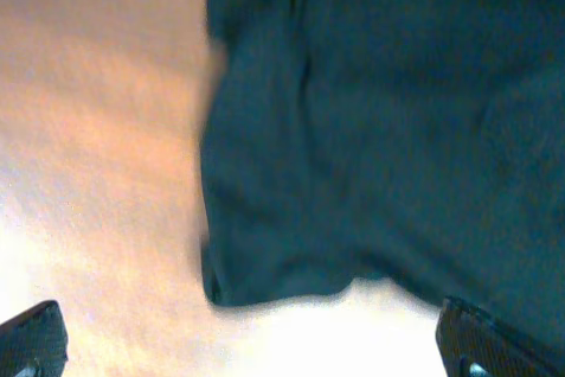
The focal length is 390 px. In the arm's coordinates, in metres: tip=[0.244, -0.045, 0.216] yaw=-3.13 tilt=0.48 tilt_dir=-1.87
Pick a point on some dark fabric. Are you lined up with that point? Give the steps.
Dark fabric: pixel (417, 142)
Spot straight below the gripper: (210, 225)
Gap right in the image ≈ 0.183 m
Gap up in the image ≈ 0.073 m
Image right, in the arm's axes = (cos(yaw), sin(yaw)) = (cos(-3.13), sin(-3.13)) = (-1.000, -0.012)
Image up, in the arm's axes = (-sin(yaw), cos(yaw)) = (0.012, -1.000)
Move = gap right · image right + gap up · image up = 0.183 · (-1.000, -0.012) + 0.073 · (0.012, -1.000) = (-0.182, -0.075) m
New position = tip + move = (0.244, -0.045) + (-0.182, -0.075) = (0.062, -0.120) m
Length of the move = √((-0.182)² + (-0.075)²) = 0.197 m
Lined up (within 0.02 m)? 0.197 ≥ 0.02, so no
